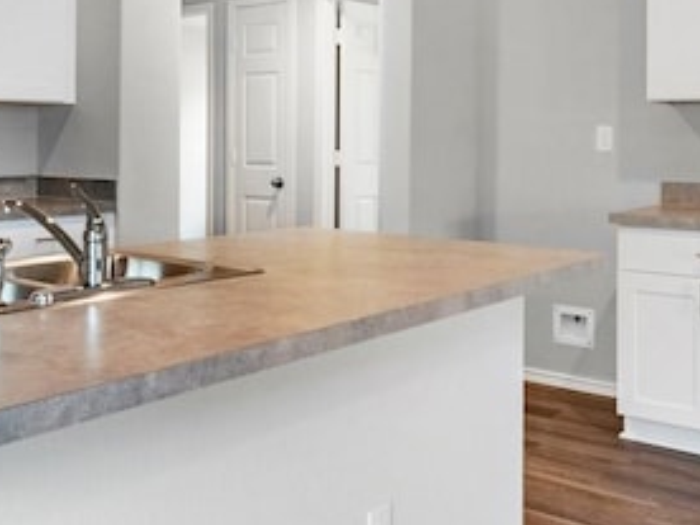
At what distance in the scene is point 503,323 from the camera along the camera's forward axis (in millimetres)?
2404

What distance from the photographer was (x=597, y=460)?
3559 mm

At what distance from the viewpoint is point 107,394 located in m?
1.12

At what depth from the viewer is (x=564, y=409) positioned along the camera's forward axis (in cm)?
418

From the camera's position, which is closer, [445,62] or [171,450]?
[171,450]

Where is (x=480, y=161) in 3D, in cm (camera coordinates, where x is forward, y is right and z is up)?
(463, 64, 51)

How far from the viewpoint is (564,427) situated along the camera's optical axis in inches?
155

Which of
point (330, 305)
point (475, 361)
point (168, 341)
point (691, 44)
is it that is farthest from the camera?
point (691, 44)

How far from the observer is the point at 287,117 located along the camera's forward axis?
574 centimetres

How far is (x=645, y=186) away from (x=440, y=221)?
92cm

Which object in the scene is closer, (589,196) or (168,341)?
(168,341)

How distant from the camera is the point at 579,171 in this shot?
434 cm

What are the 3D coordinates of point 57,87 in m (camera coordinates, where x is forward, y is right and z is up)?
(4.04, -1.29, 0.77)

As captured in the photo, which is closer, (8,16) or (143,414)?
(143,414)

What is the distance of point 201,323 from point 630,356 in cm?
261

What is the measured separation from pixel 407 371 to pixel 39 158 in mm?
2887

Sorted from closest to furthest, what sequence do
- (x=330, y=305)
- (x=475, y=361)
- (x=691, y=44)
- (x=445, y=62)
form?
(x=330, y=305), (x=475, y=361), (x=691, y=44), (x=445, y=62)

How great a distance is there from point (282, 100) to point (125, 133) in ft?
6.33

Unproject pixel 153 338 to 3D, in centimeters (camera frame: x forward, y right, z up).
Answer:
(134, -28, -10)

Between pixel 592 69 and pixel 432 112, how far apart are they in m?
0.76

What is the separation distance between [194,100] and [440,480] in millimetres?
4772

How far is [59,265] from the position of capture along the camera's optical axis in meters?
2.22

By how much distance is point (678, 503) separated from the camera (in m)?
3.17
